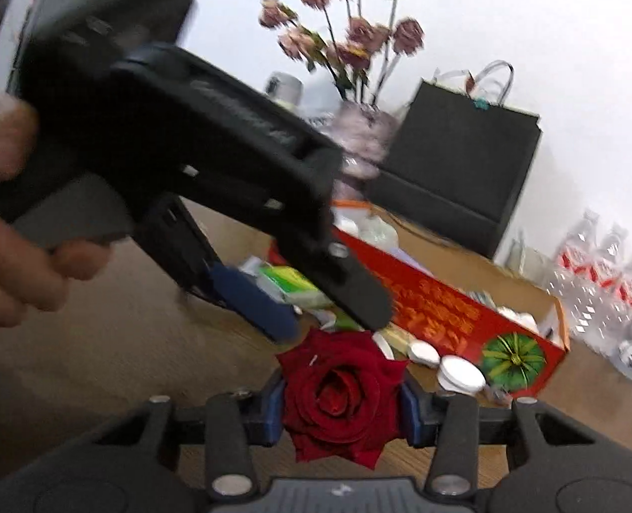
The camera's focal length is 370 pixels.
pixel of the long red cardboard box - (447, 318)
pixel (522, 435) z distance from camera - 6.5cm
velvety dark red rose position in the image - (342, 402)
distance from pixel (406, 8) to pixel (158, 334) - 86.5cm
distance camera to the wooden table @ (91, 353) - 19.6cm
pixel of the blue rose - not found
